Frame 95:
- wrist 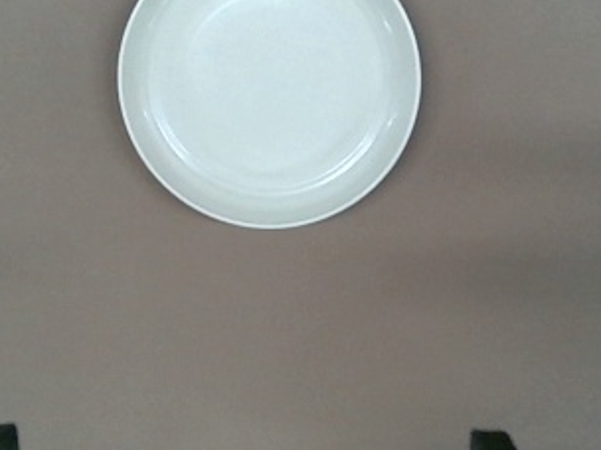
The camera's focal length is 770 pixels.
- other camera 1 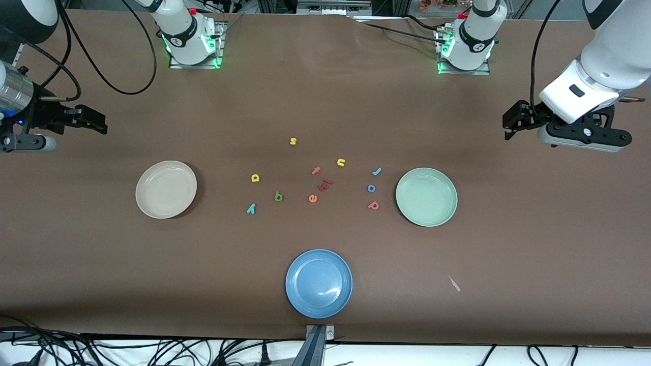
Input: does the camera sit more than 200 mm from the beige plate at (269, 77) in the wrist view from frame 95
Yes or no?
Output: yes
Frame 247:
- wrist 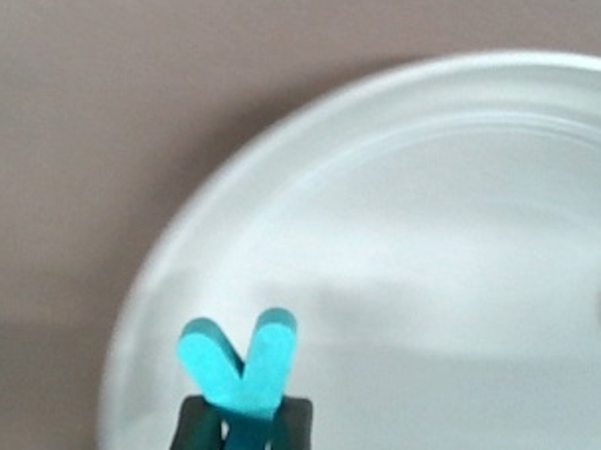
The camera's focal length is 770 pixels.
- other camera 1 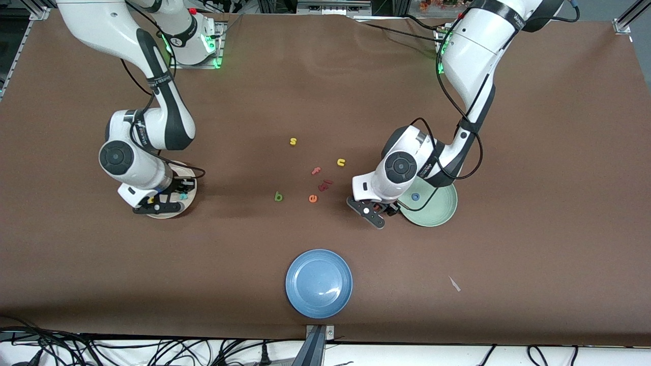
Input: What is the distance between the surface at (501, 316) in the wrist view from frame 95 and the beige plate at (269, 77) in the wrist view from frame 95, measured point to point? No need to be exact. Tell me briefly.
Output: Estimated: 248 mm.
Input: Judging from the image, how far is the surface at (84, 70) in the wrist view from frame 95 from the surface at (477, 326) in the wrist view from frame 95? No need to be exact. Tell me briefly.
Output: ~340 mm
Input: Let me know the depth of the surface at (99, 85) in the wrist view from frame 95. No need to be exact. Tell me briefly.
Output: 519 mm or so.
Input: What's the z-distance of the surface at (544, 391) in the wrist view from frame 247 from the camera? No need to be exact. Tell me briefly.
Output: Maybe 220 mm.
